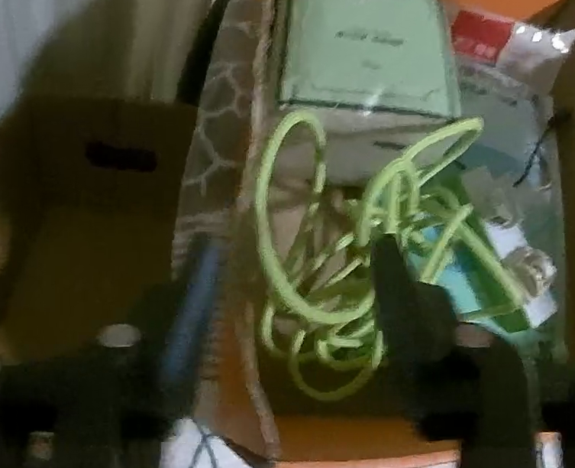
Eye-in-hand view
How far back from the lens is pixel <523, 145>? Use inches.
11.4 in.

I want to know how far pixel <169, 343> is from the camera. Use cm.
8.4 cm.

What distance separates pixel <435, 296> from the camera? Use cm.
9.5 cm.

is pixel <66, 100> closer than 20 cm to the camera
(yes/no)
No.

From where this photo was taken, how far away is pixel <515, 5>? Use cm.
30.1 cm.

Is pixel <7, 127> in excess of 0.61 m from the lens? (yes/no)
No.

